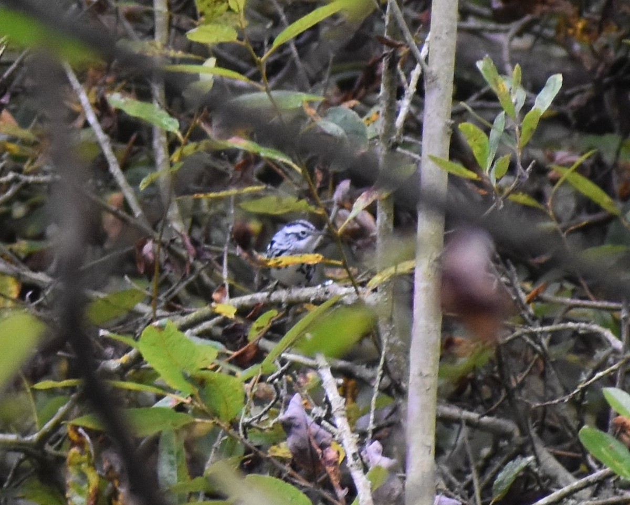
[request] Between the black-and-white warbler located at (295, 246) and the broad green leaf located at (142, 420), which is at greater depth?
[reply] The black-and-white warbler
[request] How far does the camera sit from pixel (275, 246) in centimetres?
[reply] 155.1 centimetres
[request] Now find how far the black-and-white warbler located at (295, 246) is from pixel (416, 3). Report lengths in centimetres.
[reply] 41.2 centimetres
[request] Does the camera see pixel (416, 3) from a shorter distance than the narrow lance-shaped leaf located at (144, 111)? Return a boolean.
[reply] False
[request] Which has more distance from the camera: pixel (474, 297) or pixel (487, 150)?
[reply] Pixel (487, 150)
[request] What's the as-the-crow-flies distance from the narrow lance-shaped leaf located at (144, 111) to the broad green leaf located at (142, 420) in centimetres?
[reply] 32.9 centimetres
